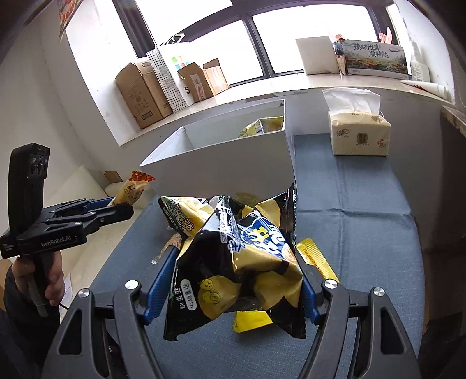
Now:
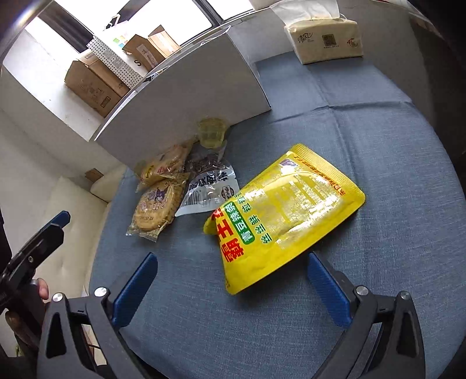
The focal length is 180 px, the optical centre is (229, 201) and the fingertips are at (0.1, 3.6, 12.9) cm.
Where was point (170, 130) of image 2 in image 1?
[209, 183]
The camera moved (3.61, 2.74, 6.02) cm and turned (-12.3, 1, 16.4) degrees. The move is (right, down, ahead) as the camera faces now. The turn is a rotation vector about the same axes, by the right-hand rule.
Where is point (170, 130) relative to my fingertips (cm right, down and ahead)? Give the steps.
In image 1: (209, 183)
Lens distortion: too large to triangulate
Depth by eye: about 24.1 cm
Right of the camera: about -8.8 cm
Down from the camera: about -10.6 cm
From the fingertips = (right, down, depth) - fingertips = (-8.8, -10.6, 24.1) - (0.1, 3.6, 12.9) = (-8.9, -14.2, 11.2) cm
If I closed now, would that point be between the fingertips? no
